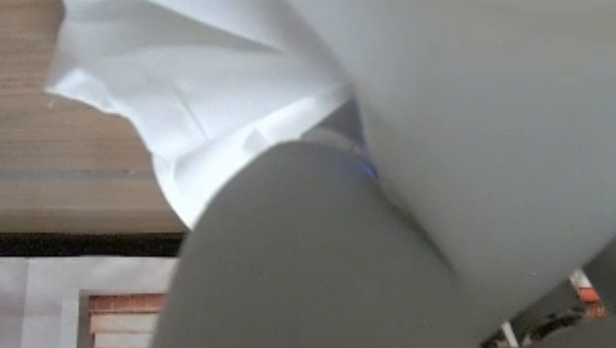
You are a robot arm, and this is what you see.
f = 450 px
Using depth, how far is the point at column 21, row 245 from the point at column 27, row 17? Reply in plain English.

About 47.1 cm.

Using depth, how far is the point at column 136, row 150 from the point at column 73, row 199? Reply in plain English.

About 15.0 cm.

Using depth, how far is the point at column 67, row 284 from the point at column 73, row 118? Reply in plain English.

About 35.9 cm.

